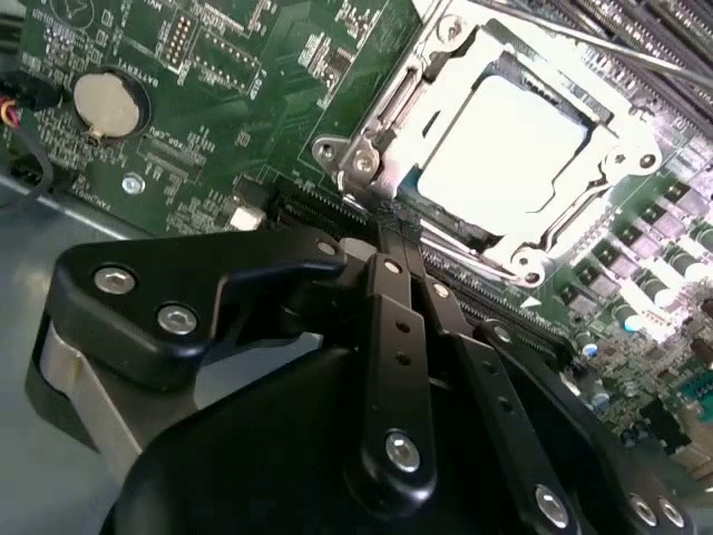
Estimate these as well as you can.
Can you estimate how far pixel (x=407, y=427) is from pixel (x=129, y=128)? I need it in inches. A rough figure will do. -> about 5 inches
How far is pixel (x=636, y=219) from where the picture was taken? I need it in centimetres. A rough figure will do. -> about 16 centimetres
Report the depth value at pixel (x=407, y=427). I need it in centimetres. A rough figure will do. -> about 7 centimetres
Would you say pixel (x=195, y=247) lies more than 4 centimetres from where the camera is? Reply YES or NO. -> YES
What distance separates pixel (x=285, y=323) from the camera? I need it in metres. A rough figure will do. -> about 0.11 metres
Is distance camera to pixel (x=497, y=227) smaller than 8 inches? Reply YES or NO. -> YES
